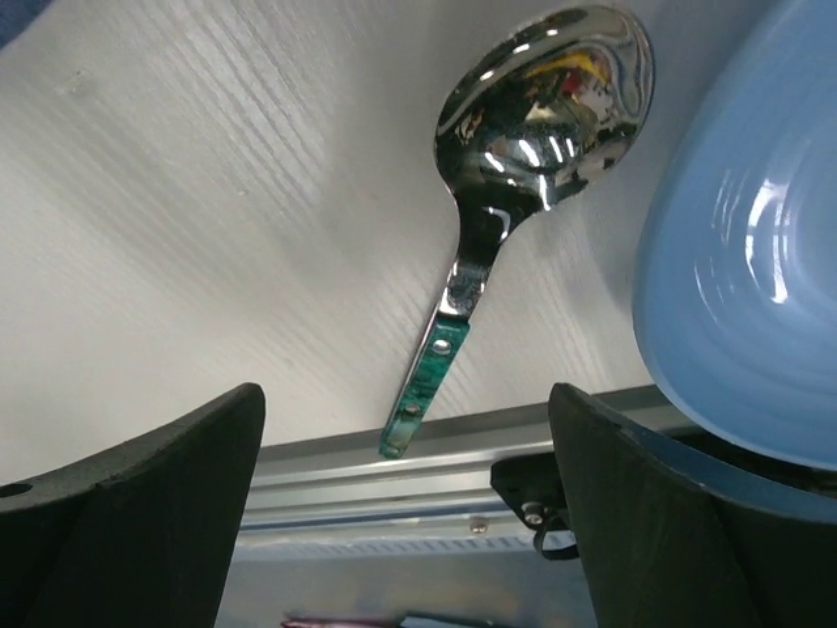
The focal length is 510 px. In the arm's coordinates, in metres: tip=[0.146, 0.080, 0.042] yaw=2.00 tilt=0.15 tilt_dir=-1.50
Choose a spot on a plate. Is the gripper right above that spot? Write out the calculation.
Plate: at (736, 287)
Spot straight below the gripper: (420, 305)
Error right in the image ≈ 0.088 m
Error up in the image ≈ 0.028 m
Image right, in the arm's axes = (cos(yaw), sin(yaw)) = (cos(2.00), sin(2.00)) = (-0.416, 0.909)
Image up, in the arm's axes = (-sin(yaw), cos(yaw)) = (-0.909, -0.416)
Move = error right · image right + error up · image up = 0.088 · (-0.416, 0.909) + 0.028 · (-0.909, -0.416) = (-0.062, 0.068) m
Target = tip + move = (0.146, 0.080) + (-0.062, 0.068) = (0.084, 0.148) m
Length of the move = √((-0.062)² + 0.068²) = 0.092 m
Lined up (within 0.02 m)? 0.092 ≥ 0.02, so no
